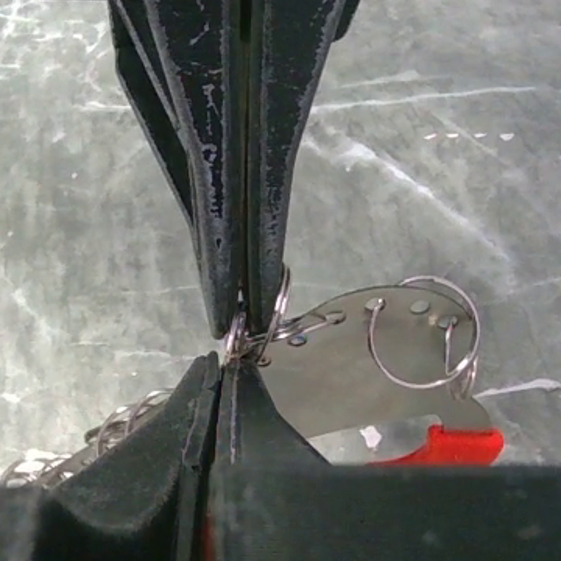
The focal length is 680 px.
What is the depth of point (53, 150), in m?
0.365
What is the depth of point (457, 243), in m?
0.249
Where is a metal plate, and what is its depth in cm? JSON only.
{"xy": [335, 395], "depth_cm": 21.4}
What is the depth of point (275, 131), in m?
0.127
